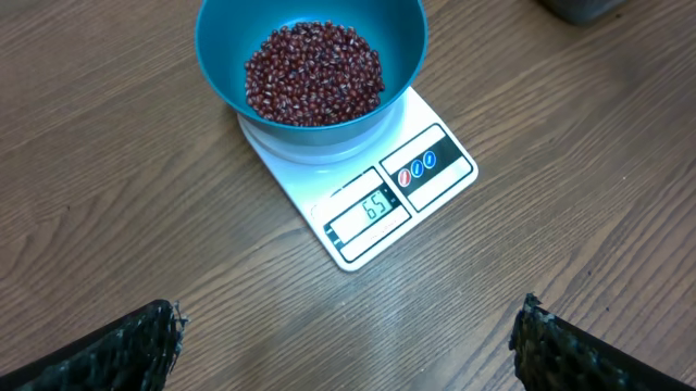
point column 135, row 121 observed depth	342 mm
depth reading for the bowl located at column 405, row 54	289 mm
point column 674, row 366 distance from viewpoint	282 mm
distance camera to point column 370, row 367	277 mm
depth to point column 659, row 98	359 mm
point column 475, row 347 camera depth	283 mm
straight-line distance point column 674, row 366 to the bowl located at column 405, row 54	333 mm
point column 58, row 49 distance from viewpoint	368 mm
